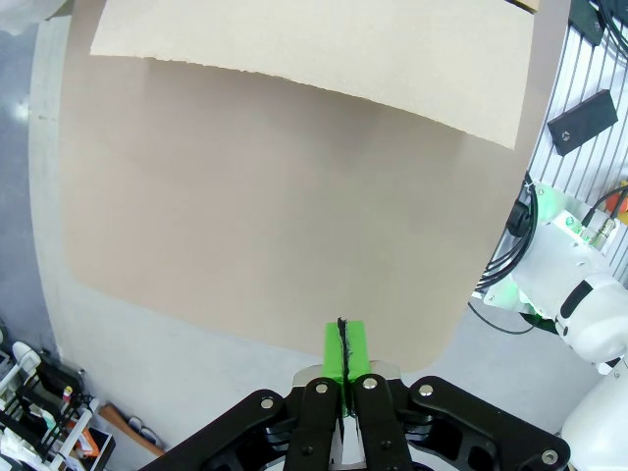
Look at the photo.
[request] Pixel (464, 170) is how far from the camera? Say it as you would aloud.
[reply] Three hundred sixty-five millimetres.
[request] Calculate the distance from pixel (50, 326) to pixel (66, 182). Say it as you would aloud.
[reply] One thousand eight hundred fifty-five millimetres.
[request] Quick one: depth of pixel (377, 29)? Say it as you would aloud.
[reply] Two hundred seven millimetres.
